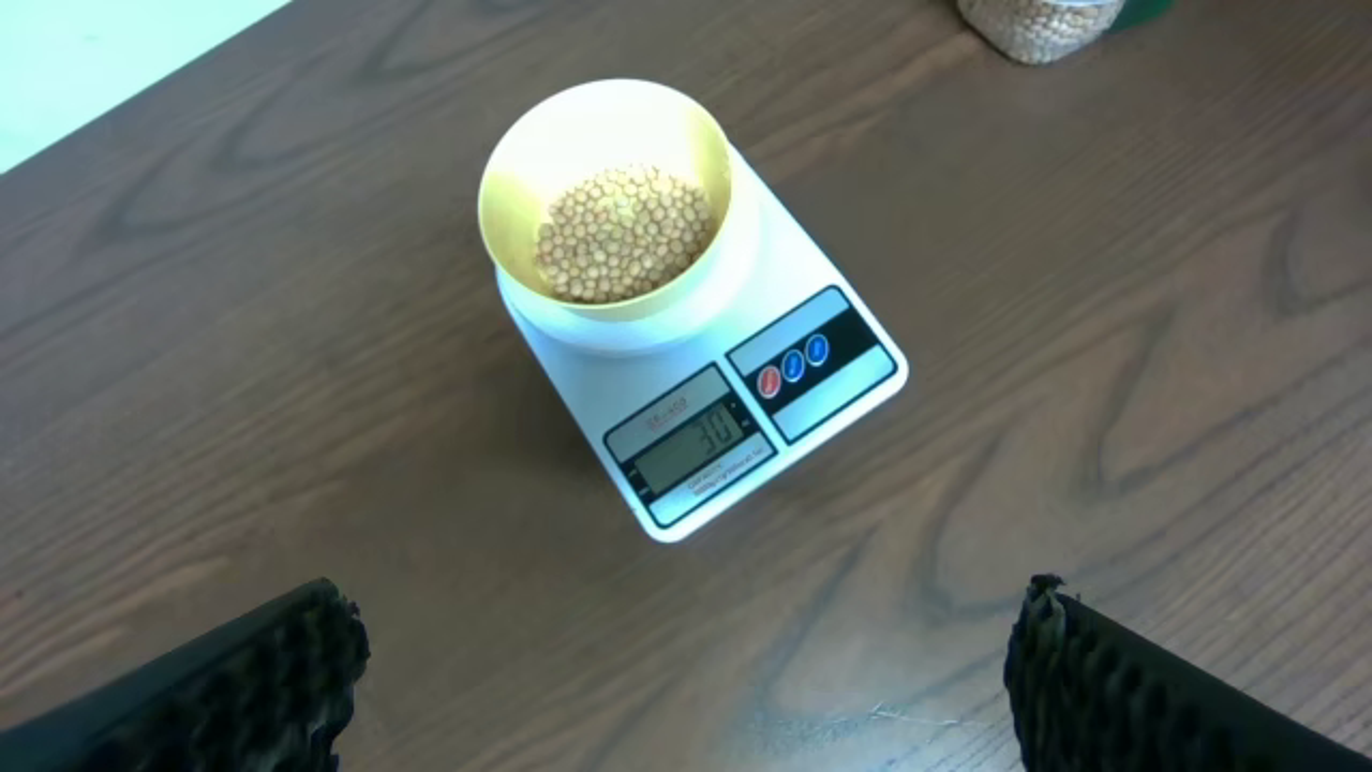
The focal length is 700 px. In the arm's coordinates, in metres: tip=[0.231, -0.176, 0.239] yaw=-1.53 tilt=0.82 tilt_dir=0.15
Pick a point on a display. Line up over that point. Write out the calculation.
Display: pixel (708, 436)
Where the gripper would land: (750, 643)
Offset right in the image ≈ -0.017 m
Offset up in the image ≈ 0.095 m
Image right, in the arm's axes = (cos(yaw), sin(yaw)) = (cos(-1.53), sin(-1.53)) = (0.041, -0.999)
Image up, in the arm's axes = (-sin(yaw), cos(yaw)) = (0.999, 0.041)
Move = offset right * image right + offset up * image up = -0.017 * (0.041, -0.999) + 0.095 * (0.999, 0.041) = (0.094, 0.021) m
Target = tip + move = (0.231, -0.176) + (0.094, 0.021) = (0.325, -0.155) m
Distance to move = sqrt(0.094^2 + 0.021^2) = 0.096 m
Lined up before moving (within 0.02 m)? 0.096 >= 0.02, so no
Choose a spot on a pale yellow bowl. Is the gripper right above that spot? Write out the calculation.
Pale yellow bowl: pixel (612, 125)
Where the gripper would land: (750, 643)
Offset right in the image ≈ -0.060 m
Offset up in the image ≈ 0.241 m
Image right, in the arm's axes = (cos(yaw), sin(yaw)) = (cos(-1.53), sin(-1.53)) = (0.041, -0.999)
Image up, in the arm's axes = (-sin(yaw), cos(yaw)) = (0.999, 0.041)
Move = offset right * image right + offset up * image up = -0.060 * (0.041, -0.999) + 0.241 * (0.999, 0.041) = (0.238, 0.070) m
Target = tip + move = (0.231, -0.176) + (0.238, 0.070) = (0.469, -0.106) m
Distance to move = sqrt(0.238^2 + 0.070^2) = 0.248 m
Lined up (within 0.02 m)? 0.248 >= 0.02, so no
